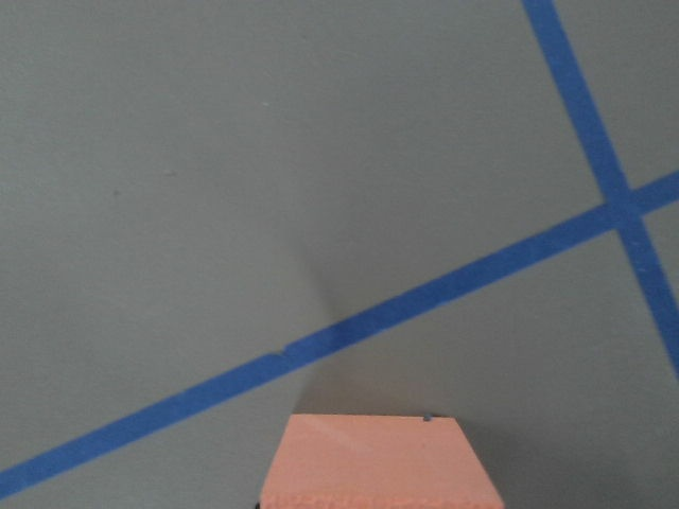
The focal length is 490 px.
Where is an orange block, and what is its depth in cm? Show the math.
Location: (368, 461)
Opposite edges: (273, 461), (479, 461)
Span in the image = 479 - 273 = 206 px
Real span ≈ 5.8 cm
Distance = focal length * real span / span in the image = 490 * 5.8 / 206 = 13.8 cm
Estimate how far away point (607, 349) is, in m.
0.180
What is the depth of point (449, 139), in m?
0.177
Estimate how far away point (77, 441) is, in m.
0.186
